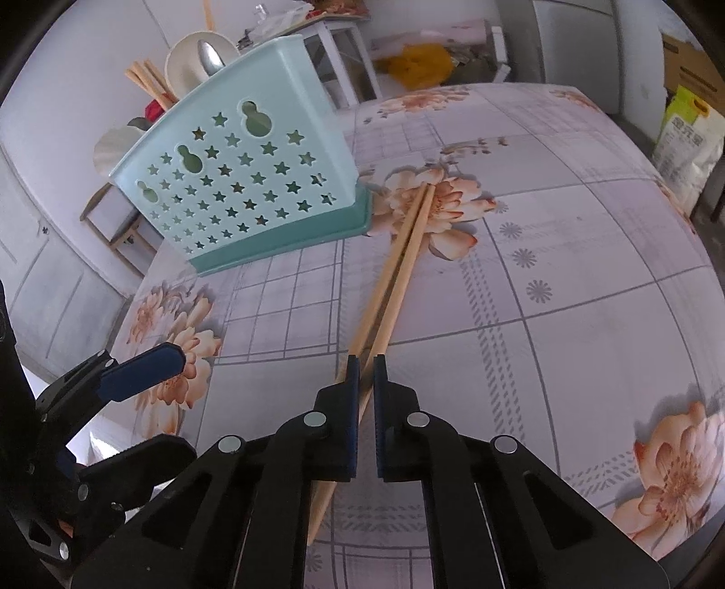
**Question:** The point at (395,215): how much farther than the teal star-punched utensil holder located at (245,181) (millimetres)? Number only.
**Answer:** 35

